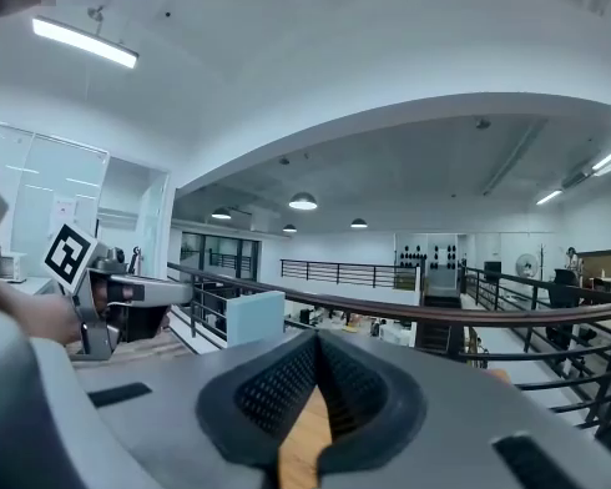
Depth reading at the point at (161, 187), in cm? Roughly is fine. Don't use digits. two hundred forty-two centimetres
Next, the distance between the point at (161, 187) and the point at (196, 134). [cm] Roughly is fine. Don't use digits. ninety-seven centimetres
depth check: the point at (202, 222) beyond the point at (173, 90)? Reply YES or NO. YES
